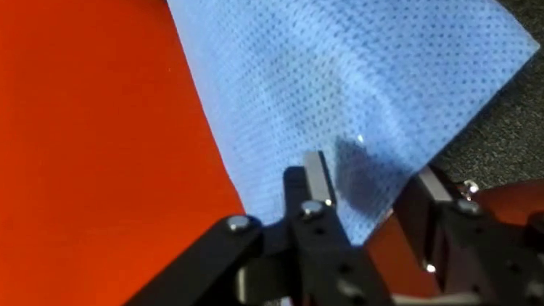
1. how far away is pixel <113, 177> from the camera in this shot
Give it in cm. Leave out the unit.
53.6
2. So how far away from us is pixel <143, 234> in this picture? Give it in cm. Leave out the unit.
53.2
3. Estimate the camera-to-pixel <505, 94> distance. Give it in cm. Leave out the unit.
91.1
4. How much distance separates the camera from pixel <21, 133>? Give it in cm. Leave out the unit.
54.3
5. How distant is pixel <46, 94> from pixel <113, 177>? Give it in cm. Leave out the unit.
12.0
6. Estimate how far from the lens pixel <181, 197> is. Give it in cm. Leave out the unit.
52.9
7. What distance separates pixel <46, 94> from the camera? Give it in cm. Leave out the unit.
54.2
